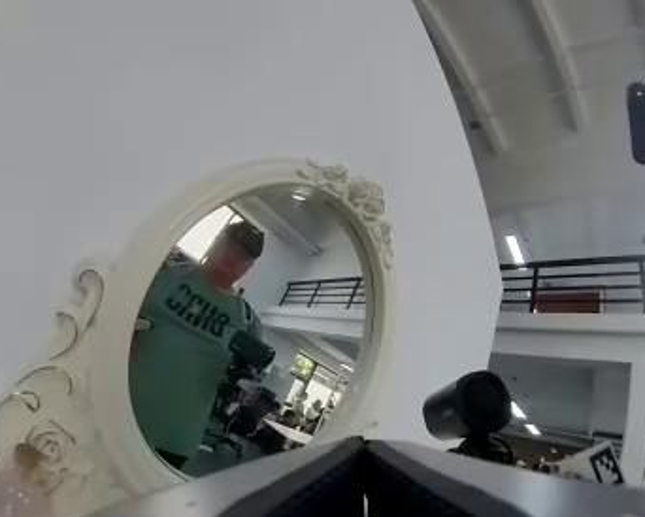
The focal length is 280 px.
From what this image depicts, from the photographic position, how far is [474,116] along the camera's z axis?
4.424 metres

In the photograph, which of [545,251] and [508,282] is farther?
[545,251]

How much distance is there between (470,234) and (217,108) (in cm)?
98.6

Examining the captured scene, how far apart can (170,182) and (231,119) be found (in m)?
0.154

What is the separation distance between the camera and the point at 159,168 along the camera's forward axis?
390mm

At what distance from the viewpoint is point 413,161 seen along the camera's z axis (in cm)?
81.7

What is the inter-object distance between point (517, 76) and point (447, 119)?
4410 mm

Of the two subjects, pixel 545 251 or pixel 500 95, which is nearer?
pixel 500 95

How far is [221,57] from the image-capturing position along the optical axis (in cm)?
46.5

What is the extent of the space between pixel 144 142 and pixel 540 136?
5.821m

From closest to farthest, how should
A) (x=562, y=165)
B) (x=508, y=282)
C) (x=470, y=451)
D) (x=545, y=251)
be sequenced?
1. (x=470, y=451)
2. (x=508, y=282)
3. (x=562, y=165)
4. (x=545, y=251)

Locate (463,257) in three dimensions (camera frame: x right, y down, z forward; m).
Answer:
(0.520, -0.013, 0.983)

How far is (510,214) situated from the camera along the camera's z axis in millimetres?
4833

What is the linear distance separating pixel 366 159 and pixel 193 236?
17.22 inches

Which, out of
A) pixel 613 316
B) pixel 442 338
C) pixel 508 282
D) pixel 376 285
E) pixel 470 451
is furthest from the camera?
pixel 508 282

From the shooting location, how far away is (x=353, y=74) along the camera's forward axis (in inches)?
26.89

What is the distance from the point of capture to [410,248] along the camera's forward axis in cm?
73.8

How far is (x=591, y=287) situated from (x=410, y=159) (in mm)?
3571

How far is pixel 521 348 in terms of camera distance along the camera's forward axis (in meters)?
2.615

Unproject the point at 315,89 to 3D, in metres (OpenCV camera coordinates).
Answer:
(-0.020, -0.371, 0.593)

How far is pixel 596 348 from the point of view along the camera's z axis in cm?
195.9

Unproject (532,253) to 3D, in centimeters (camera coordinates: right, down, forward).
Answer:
(439.4, -21.9, 508.5)

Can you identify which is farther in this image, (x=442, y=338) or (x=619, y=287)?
(x=619, y=287)
